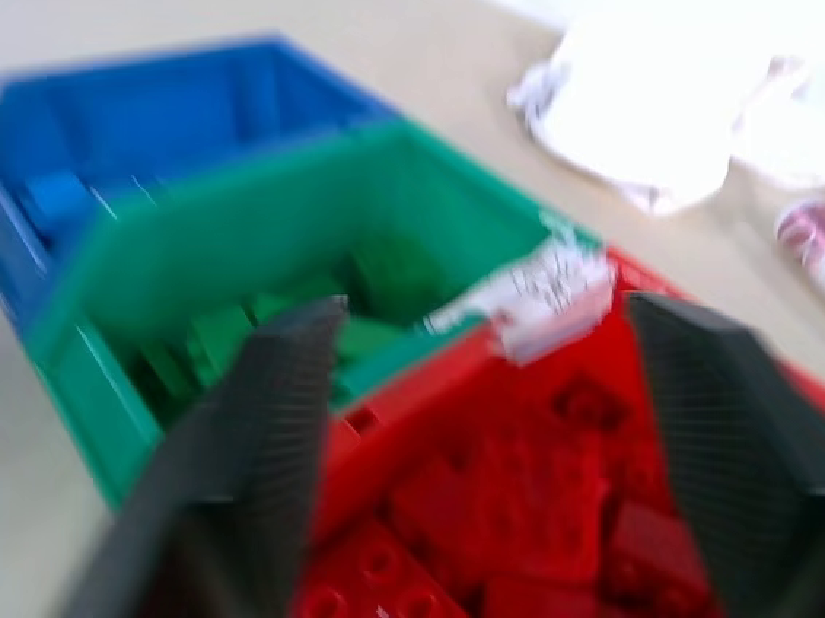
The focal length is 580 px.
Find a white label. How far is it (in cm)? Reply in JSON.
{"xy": [547, 290], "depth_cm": 19.6}
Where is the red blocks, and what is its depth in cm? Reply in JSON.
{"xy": [540, 503], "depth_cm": 17.7}
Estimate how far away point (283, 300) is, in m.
0.251
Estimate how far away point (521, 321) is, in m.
0.185
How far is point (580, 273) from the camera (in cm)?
20.3
